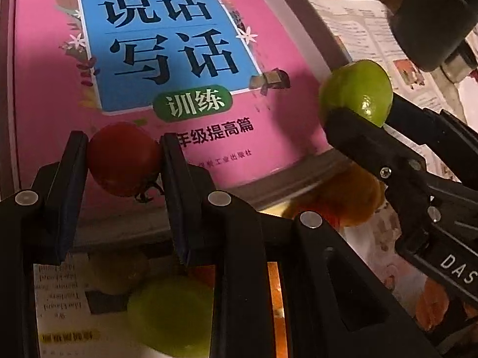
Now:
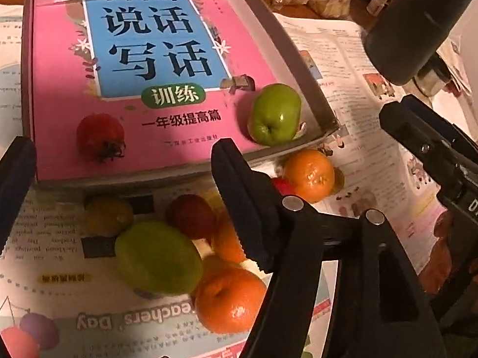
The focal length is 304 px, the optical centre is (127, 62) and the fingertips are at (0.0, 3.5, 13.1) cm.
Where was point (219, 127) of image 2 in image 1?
[252, 140]
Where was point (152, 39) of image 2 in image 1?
[163, 29]
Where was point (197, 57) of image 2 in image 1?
[219, 50]
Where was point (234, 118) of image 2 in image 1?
[270, 126]
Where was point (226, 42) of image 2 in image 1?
[251, 30]
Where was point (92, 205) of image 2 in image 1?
[96, 259]
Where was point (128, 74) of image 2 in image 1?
[135, 78]
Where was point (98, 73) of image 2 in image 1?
[97, 78]
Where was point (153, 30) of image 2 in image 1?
[163, 18]
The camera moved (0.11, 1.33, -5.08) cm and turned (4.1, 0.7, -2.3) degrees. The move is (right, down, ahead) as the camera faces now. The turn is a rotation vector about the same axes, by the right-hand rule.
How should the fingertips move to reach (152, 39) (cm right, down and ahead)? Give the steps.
Same point in image 1: (163, 29)
Lens distortion: small
Without the rotation = (163, 29) rotated by (-4.1, -0.7, 2.3) degrees = (160, 52)
Shift in y = 52 - 39 = 13 px
Pixels from centre = 52 - 62 = -10 px
Depth = (focal length * move down - pixels from centre * move ahead) / shift = (304 * 1.33 - (-10) * (-5.08)) / 13 = (404.32 - 50.8) / 13 = 353.52 / 13 = 27.2 cm
Right of the camera = (x - centre x) * depth / focal length = (152 - 127) * 27.2 / 304 = 2.2 cm
Down from the camera = (y - centre y) * depth / focal length = (39 - 62) * 27.2 / 304 = -2.1 cm
From the fingertips = (right, down, depth) - fingertips = (2.2, -2.1, 27.2) - (0.0, 3.5, 13.1) = (2.2, -5.6, 14.1) cm
Is that point where the fingertips would close? no
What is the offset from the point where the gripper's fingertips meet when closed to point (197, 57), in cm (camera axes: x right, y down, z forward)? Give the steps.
Same point in image 1: (219, 50)
Lens distortion: small
Without the rotation = (219, 50) rotated by (-4.1, -0.7, 2.3) degrees = (215, 75)
Shift in x = 215 - 197 = 18 px
Pixels from centre = 215 - 127 = 88 px
Depth = (focal length * move right - pixels from centre * move ahead) / shift = (304 * 0.11 - 88 * (-5.08)) / 18 = (33.44 - (-447.04)) / 18 = 480.48 / 18 = 26.7 cm
Right of the camera ~ 6.3 cm
Down from the camera ~ -0.4 cm
From the fingertips = (right, down, depth) - fingertips = (6.3, -0.4, 26.7) - (0.0, 3.5, 13.1) = (6.3, -3.9, 13.6) cm
Is that point where the fingertips would close? no
